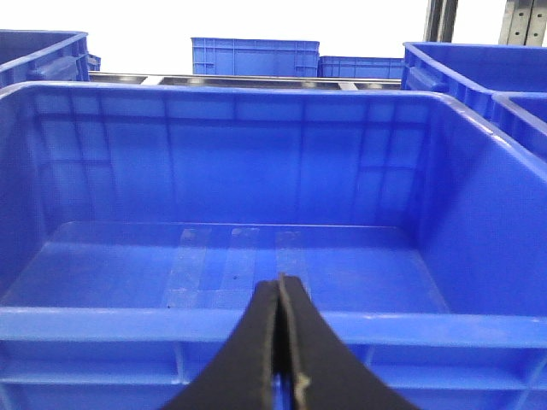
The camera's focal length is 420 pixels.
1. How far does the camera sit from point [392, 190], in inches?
about 17.4in
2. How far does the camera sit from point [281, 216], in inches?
about 18.0in
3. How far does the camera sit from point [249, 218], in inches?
about 18.0in
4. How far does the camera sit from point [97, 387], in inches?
about 7.2in
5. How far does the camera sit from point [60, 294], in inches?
about 14.4in
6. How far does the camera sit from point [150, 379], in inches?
about 6.8in
